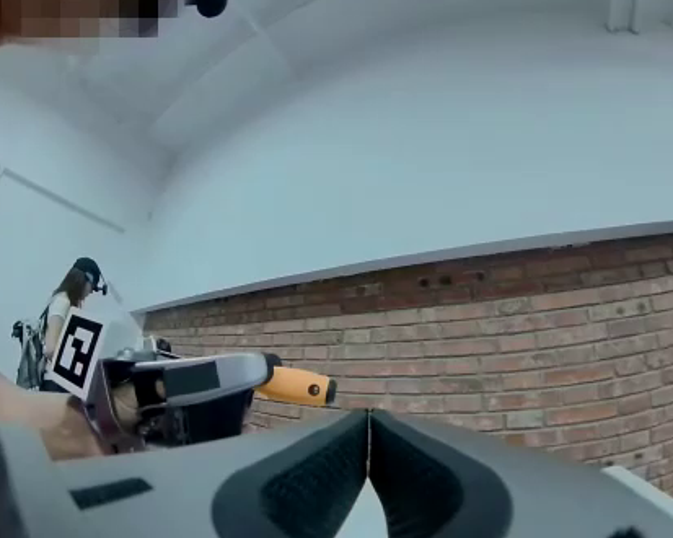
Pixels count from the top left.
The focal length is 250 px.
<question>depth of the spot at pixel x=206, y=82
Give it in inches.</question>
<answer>approximately 70.1 inches</answer>
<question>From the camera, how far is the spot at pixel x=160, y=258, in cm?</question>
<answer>approximately 174.3 centimetres</answer>
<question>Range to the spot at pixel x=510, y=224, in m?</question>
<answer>approximately 0.628 metres</answer>
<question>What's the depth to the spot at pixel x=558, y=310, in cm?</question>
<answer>approximately 58.1 centimetres</answer>
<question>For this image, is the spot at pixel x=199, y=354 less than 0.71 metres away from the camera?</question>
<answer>no</answer>
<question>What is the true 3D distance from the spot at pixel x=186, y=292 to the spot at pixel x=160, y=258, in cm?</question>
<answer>approximately 65.4 centimetres</answer>
